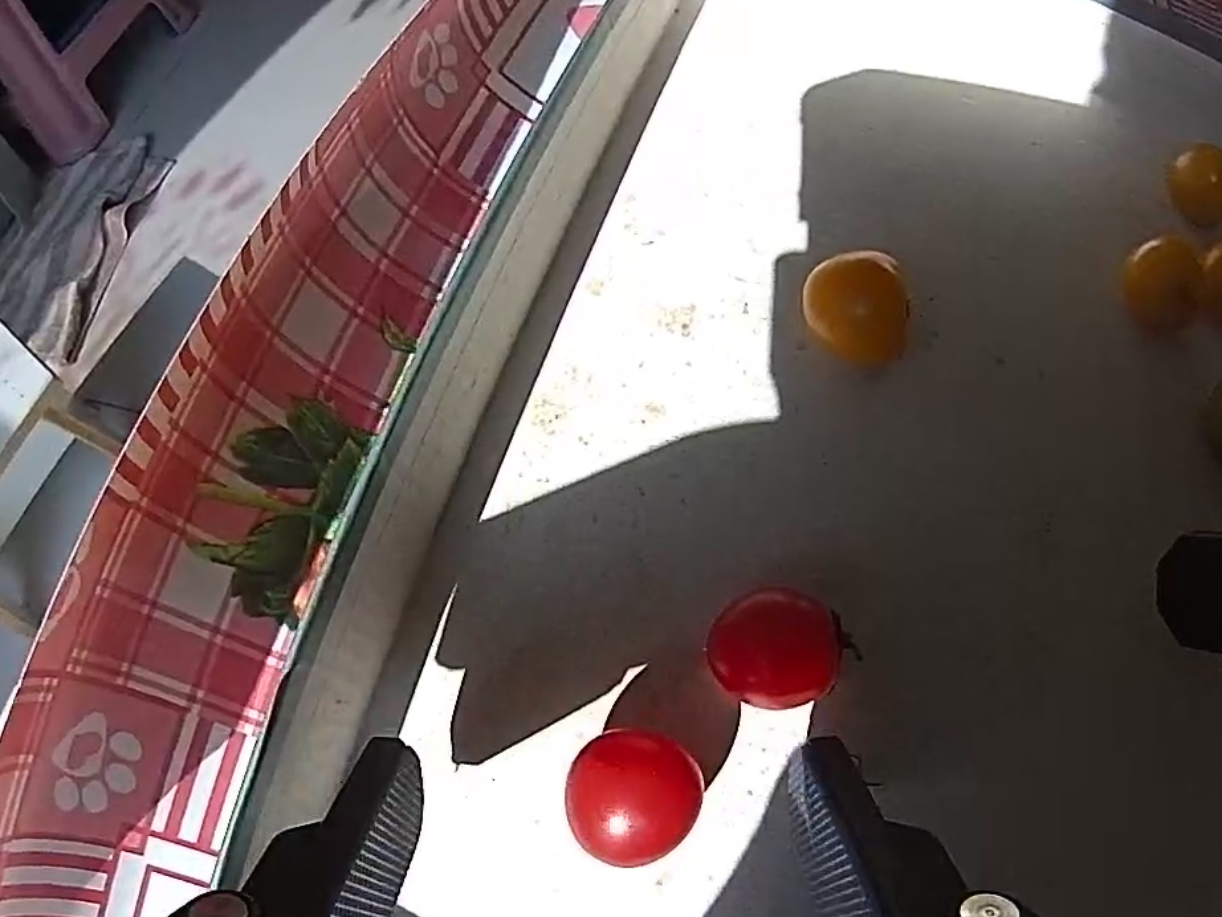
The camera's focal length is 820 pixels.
Who's closer to the camera, the small orange fruit at <858, 305> or the small round red tomato at <636, 783>? Answer: the small round red tomato
How wide is the small round red tomato at <636, 783>, for grasping purposes in cm? Answer: ~2.0 cm
